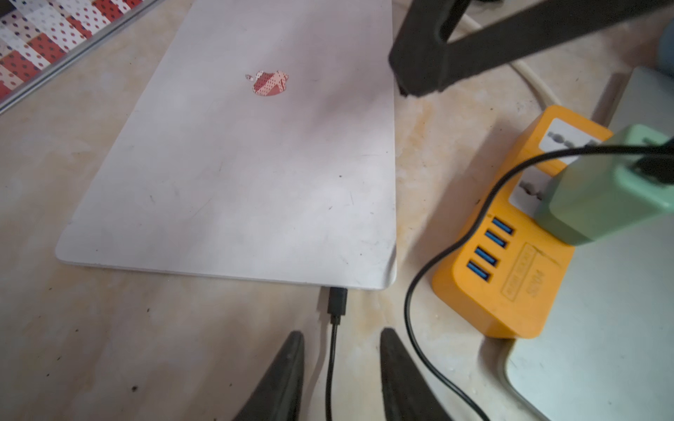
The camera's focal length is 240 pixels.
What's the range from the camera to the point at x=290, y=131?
Approximately 0.184 m
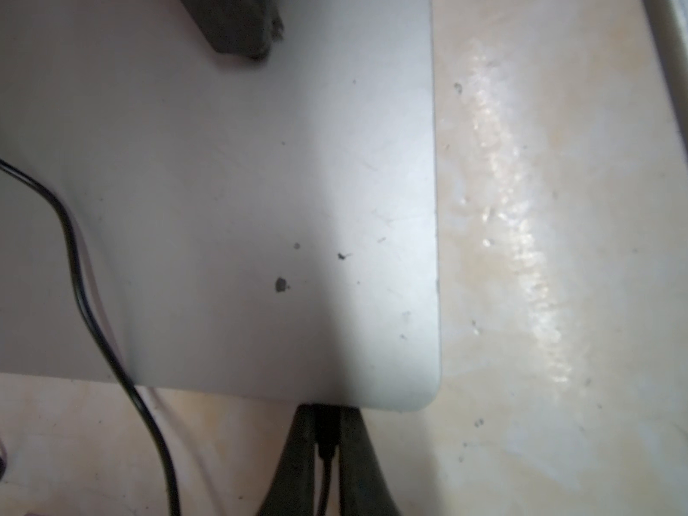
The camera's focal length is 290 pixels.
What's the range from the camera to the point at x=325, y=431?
Approximately 0.093 m
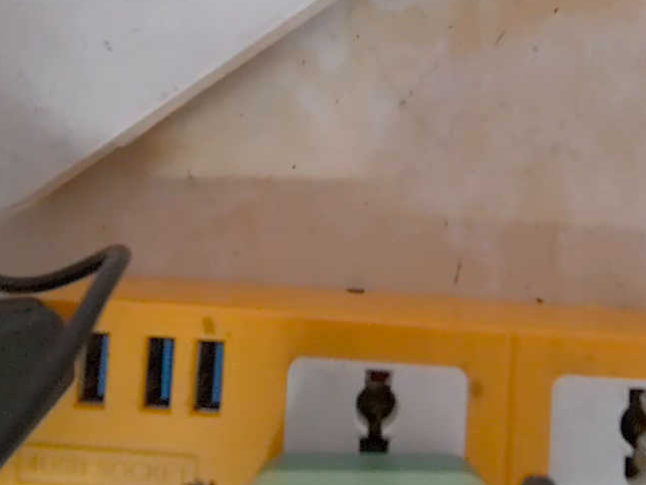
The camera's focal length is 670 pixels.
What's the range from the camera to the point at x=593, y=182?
Approximately 0.155 m
